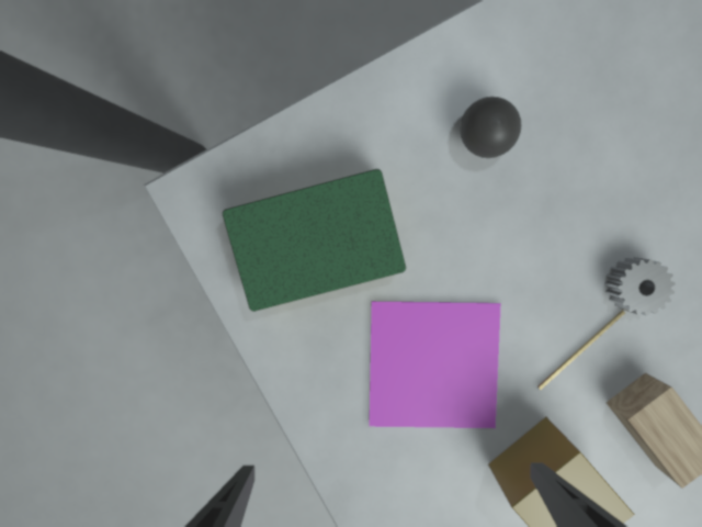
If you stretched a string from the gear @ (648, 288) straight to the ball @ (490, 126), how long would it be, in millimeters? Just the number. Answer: 163
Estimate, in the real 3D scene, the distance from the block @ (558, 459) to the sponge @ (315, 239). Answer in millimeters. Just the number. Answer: 212
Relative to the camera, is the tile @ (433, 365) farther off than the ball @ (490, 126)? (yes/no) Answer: Yes
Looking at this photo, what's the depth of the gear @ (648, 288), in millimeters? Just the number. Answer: 353
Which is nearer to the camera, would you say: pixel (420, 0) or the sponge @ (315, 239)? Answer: sponge @ (315, 239)
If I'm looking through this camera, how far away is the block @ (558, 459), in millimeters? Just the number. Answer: 327
